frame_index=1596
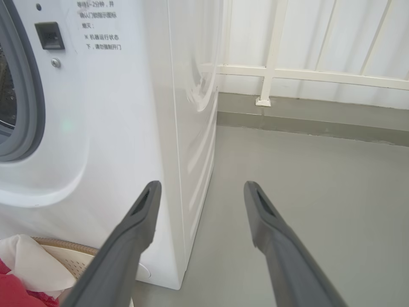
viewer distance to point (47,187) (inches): 11.4
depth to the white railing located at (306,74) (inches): 35.1
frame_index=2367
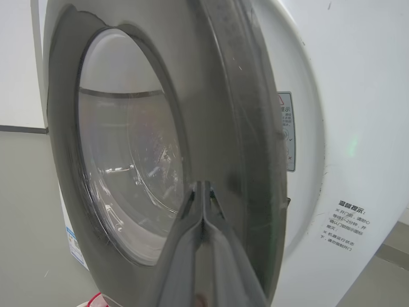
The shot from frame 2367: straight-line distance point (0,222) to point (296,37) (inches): 39.1
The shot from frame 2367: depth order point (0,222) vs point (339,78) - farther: point (0,222)
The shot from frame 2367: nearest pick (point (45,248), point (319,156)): point (319,156)
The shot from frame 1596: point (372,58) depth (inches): 34.2
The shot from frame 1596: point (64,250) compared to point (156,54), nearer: point (156,54)
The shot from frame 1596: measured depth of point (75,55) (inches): 5.9
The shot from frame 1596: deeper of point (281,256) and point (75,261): point (75,261)
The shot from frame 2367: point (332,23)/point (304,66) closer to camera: point (332,23)
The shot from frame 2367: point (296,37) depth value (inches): 7.1
